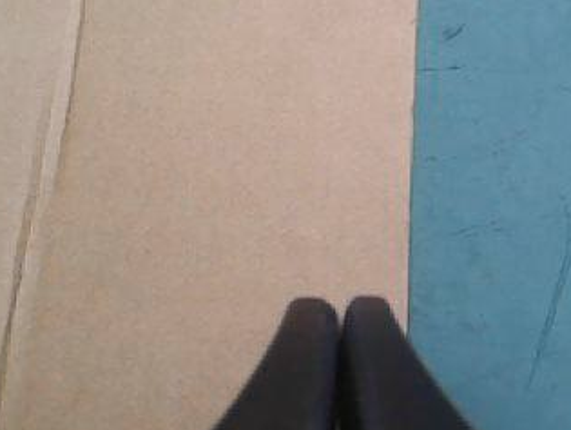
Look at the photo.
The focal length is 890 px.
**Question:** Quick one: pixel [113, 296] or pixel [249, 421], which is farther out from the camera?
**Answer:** pixel [113, 296]

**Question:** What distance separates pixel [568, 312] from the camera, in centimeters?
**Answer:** approx. 23 centimeters

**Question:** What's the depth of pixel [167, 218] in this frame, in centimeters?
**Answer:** approx. 24 centimeters

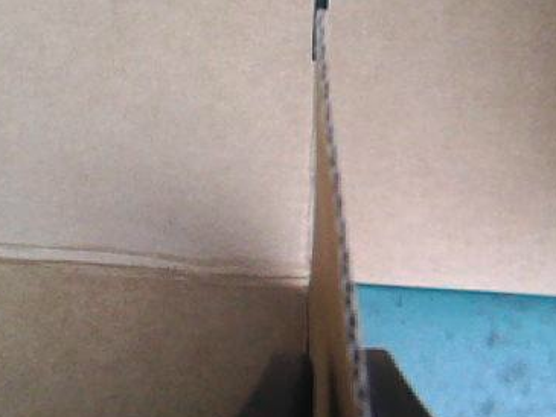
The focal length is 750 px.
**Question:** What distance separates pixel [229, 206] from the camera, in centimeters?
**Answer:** approx. 19 centimeters

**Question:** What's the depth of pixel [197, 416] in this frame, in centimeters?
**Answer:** approx. 18 centimeters

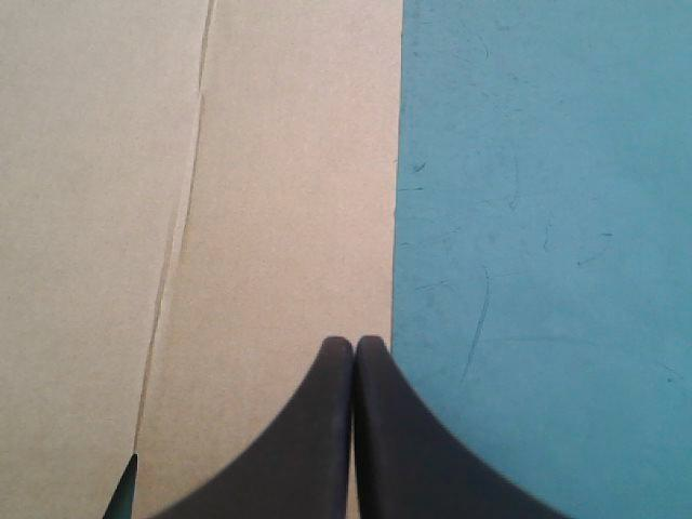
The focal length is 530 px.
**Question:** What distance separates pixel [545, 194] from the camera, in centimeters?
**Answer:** approx. 25 centimeters

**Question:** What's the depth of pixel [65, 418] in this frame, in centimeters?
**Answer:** approx. 22 centimeters

